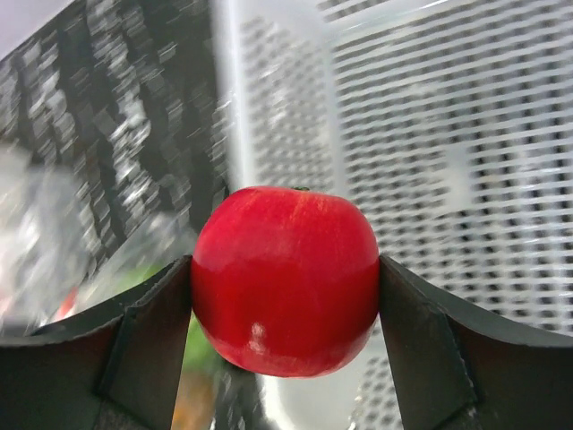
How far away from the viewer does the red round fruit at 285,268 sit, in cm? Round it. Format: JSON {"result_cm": 11}
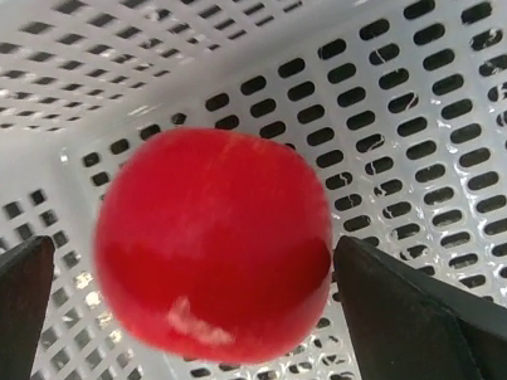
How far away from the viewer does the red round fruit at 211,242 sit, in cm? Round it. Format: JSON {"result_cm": 14}
